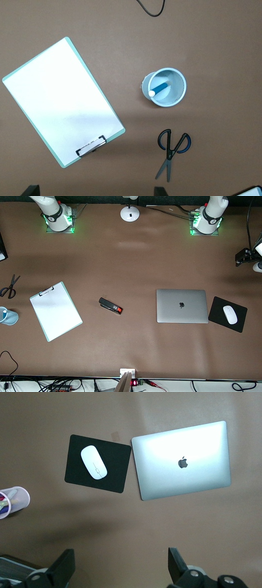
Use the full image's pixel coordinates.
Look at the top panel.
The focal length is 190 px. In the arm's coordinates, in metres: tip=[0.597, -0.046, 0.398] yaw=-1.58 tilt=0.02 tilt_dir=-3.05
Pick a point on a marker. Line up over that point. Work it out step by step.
Marker: pixel (160, 90)
Going straight down, the gripper lands at: (106, 122)
Gap right in the picture ≈ 0.148 m
Gap up in the picture ≈ 0.090 m
Picture right, in the arm's axes = (cos(yaw), sin(yaw)) = (cos(-1.58), sin(-1.58)) = (-0.009, -1.000)
Picture up, in the arm's axes = (-sin(yaw), cos(yaw)) = (1.000, -0.009)
Move = gap right × picture right + gap up × picture up = 0.148 × (-0.009, -1.000) + 0.090 × (1.000, -0.009) = (0.089, -0.149) m
Target = tip + move = (0.597, -0.046) + (0.089, -0.149) = (0.686, -0.195) m
Length of the move = √(0.089² + (-0.149)²) = 0.174 m
Lined up to begin with (within 0.02 m)? 0.174 ≥ 0.02, so no
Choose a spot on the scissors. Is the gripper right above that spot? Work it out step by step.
Scissors: pixel (169, 154)
Going straight down, the gripper lands at: (106, 122)
Gap right in the picture ≈ 0.185 m
Gap up in the picture ≈ -0.098 m
Picture right, in the arm's axes = (cos(yaw), sin(yaw)) = (cos(-1.58), sin(-1.58)) = (-0.009, -1.000)
Picture up, in the arm's axes = (-sin(yaw), cos(yaw)) = (1.000, -0.009)
Move = gap right × picture right + gap up × picture up = 0.185 × (-0.009, -1.000) + (-0.098) × (1.000, -0.009) = (-0.100, -0.184) m
Target = tip + move = (0.597, -0.046) + (-0.100, -0.184) = (0.497, -0.230) m
Length of the move = √((-0.100)² + (-0.184)²) = 0.209 m
Lined up (within 0.02 m)? 0.209 ≥ 0.02, so no
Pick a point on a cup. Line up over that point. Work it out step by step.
Cup: pixel (183, 93)
Going straight down, the gripper lands at: (106, 122)
Gap right in the picture ≈ 0.185 m
Gap up in the picture ≈ 0.082 m
Picture right, in the arm's axes = (cos(yaw), sin(yaw)) = (cos(-1.58), sin(-1.58)) = (-0.009, -1.000)
Picture up, in the arm's axes = (-sin(yaw), cos(yaw)) = (1.000, -0.009)
Move = gap right × picture right + gap up × picture up = 0.185 × (-0.009, -1.000) + 0.082 × (1.000, -0.009) = (0.080, -0.186) m
Target = tip + move = (0.597, -0.046) + (0.080, -0.186) = (0.677, -0.232) m
Length of the move = √(0.080² + (-0.186)²) = 0.202 m
Lined up to begin with (within 0.02 m)? 0.202 ≥ 0.02, so no
